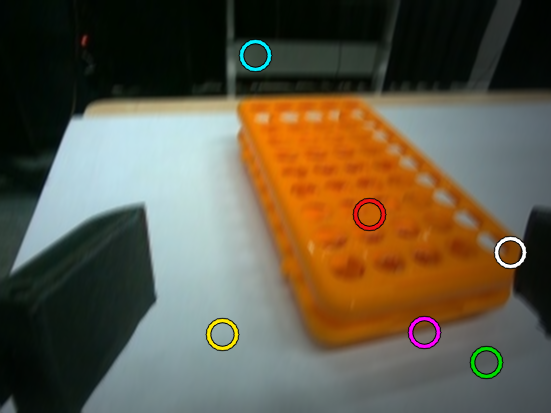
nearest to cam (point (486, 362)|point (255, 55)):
point (486, 362)
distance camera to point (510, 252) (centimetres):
20
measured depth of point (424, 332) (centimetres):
21
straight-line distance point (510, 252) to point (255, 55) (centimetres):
170
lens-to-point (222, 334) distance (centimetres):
20
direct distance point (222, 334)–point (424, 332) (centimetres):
11
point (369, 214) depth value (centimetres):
22
